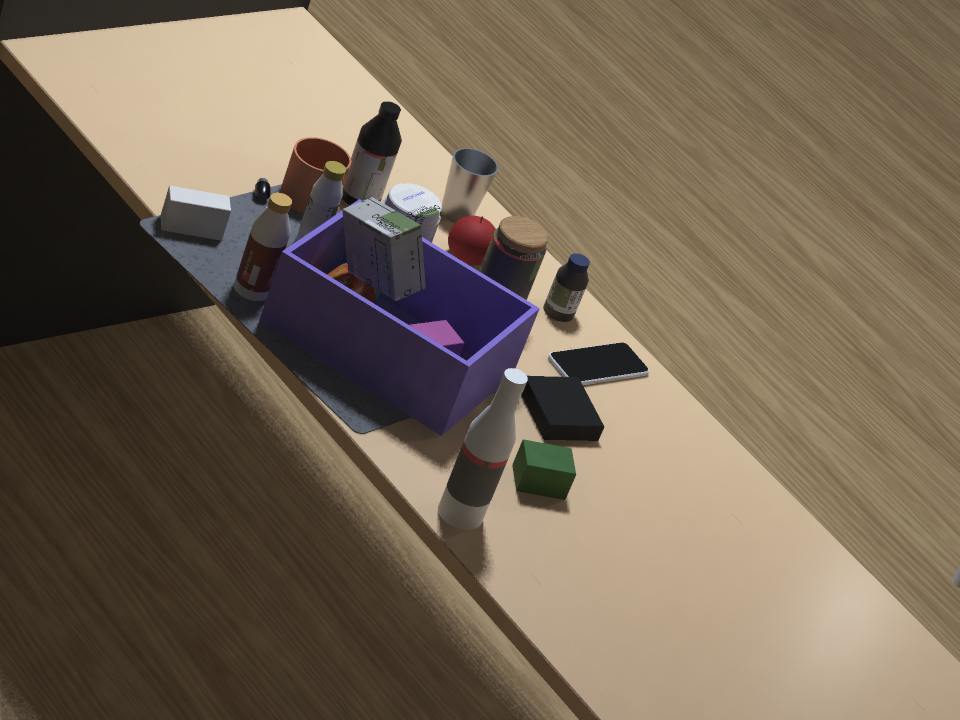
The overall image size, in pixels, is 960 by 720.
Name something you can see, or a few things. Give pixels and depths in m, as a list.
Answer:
- bottle (323, 198): 3.696 m

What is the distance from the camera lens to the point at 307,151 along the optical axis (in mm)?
3848

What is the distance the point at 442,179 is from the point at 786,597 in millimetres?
919

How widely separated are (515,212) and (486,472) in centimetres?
193.2

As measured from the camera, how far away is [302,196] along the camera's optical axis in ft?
12.483

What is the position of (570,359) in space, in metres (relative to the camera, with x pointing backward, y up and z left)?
(-3.727, 0.001, -0.127)

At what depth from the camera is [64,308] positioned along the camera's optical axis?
441.4cm

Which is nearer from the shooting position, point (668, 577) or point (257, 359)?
point (668, 577)

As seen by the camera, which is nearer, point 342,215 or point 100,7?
point 342,215

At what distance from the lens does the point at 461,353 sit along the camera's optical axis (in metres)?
3.663

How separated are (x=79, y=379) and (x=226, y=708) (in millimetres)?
744

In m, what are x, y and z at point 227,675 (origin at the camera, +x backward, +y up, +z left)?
(-3.939, -0.468, 0.375)

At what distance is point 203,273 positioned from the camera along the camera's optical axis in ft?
11.904

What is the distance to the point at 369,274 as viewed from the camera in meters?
3.562

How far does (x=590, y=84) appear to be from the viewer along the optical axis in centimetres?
569.6

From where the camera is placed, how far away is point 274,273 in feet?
11.809

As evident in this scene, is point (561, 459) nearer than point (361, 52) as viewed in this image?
Yes

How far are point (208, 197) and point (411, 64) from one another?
1902mm
